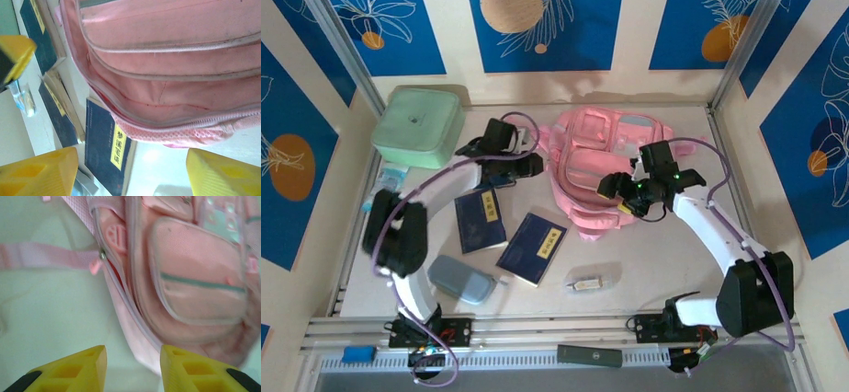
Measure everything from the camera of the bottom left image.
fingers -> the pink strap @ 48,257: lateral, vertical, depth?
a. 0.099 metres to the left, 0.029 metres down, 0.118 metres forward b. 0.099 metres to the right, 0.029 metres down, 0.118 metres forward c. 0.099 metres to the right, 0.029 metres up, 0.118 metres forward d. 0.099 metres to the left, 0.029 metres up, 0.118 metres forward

d. 0.099 metres to the left, 0.029 metres up, 0.118 metres forward

